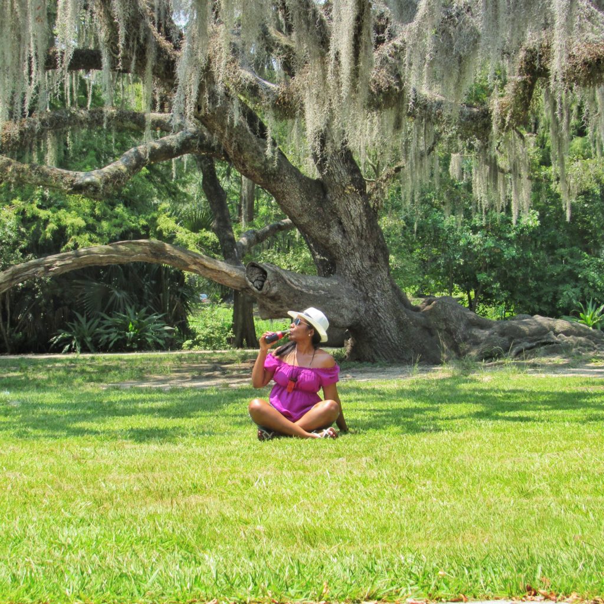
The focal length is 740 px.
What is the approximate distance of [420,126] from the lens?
499 inches

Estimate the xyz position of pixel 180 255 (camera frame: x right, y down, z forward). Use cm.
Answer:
(-202, -78, 1230)

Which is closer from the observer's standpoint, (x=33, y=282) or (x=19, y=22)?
(x=19, y=22)

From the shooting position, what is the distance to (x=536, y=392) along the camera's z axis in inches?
352

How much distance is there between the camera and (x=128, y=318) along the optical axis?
68.4 feet

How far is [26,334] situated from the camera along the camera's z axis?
20828 mm

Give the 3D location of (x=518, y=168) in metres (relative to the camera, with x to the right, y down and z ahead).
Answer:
(4.13, -2.54, 14.13)

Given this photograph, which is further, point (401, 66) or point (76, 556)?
point (401, 66)

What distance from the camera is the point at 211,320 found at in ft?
71.7

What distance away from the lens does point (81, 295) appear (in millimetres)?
20859

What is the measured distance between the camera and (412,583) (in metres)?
2.79

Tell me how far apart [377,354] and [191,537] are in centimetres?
1068

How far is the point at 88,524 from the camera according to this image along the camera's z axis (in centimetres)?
356

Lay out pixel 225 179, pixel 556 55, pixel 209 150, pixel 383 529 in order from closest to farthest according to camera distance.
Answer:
pixel 383 529 < pixel 556 55 < pixel 209 150 < pixel 225 179

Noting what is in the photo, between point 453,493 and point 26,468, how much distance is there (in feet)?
9.11

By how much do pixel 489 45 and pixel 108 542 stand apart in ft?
26.2

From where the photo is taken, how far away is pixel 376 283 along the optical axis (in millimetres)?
13602

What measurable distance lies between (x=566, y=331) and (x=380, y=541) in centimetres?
1208

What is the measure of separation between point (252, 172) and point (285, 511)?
30.7 feet

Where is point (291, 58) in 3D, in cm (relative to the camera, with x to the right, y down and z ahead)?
(-17, -392, 1193)

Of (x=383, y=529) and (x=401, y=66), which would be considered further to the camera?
(x=401, y=66)

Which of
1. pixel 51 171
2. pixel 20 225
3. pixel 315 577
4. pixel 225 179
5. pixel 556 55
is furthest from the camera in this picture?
pixel 225 179

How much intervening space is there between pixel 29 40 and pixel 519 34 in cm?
622
